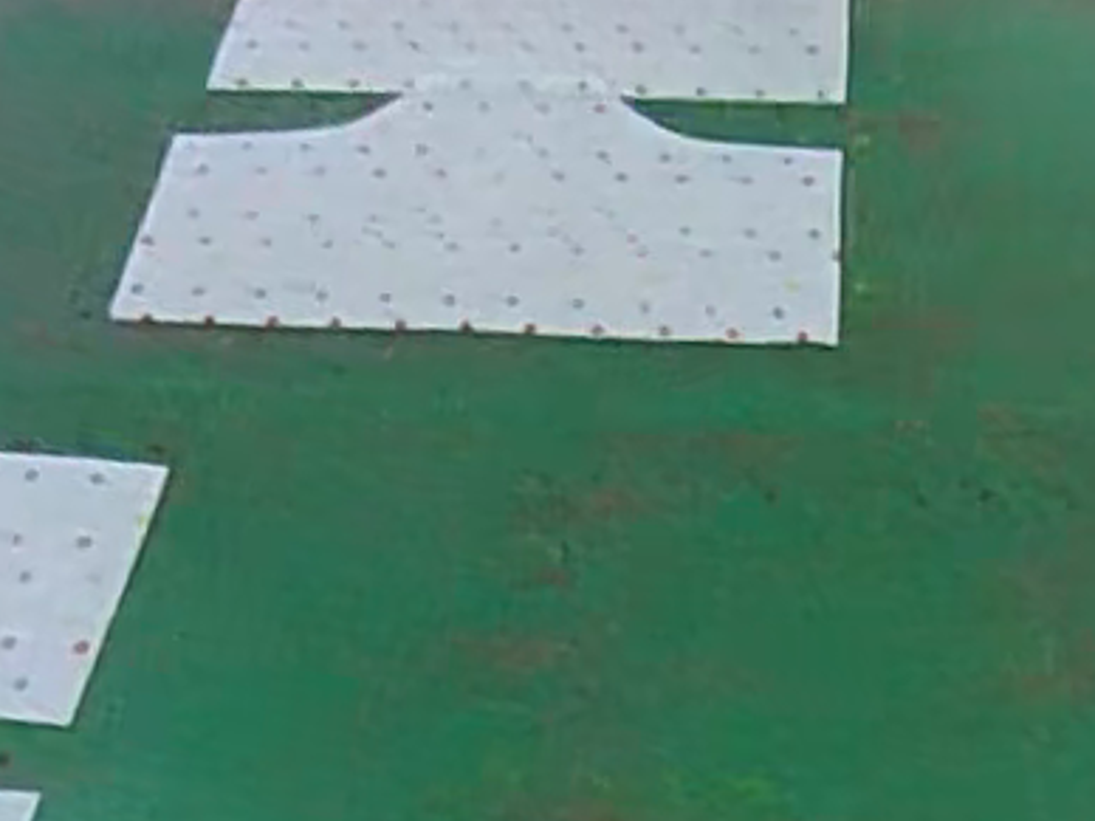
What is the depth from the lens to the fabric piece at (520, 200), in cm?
78.6
